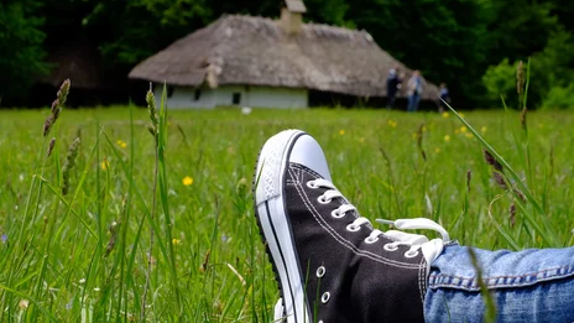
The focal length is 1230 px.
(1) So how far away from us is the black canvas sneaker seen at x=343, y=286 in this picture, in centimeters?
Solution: 101.8
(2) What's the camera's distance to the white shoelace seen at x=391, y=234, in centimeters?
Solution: 107.1
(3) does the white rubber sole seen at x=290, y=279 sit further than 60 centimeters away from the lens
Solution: Yes
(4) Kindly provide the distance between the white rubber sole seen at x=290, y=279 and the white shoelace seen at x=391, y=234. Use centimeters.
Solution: 9.6
